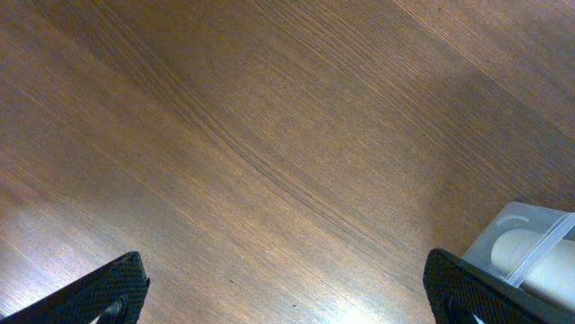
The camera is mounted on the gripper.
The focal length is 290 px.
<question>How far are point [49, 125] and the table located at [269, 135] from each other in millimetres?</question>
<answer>292</answer>
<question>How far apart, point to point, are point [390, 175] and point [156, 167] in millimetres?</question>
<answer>303</answer>
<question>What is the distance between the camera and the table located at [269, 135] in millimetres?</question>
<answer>372</answer>
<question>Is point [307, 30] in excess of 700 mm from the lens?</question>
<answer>no</answer>
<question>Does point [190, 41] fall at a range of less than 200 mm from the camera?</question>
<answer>no</answer>
